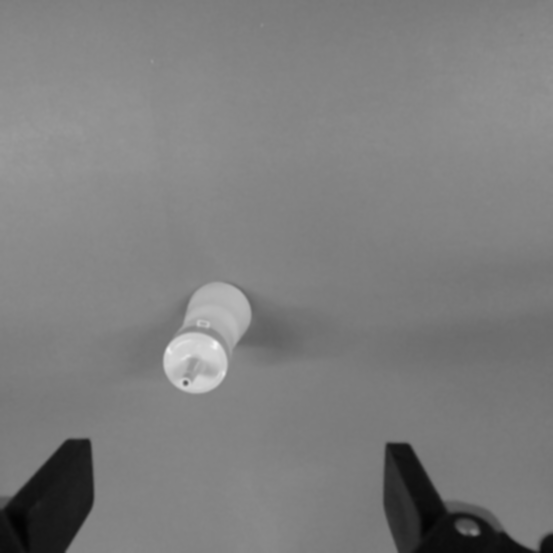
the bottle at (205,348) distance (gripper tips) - 243mm
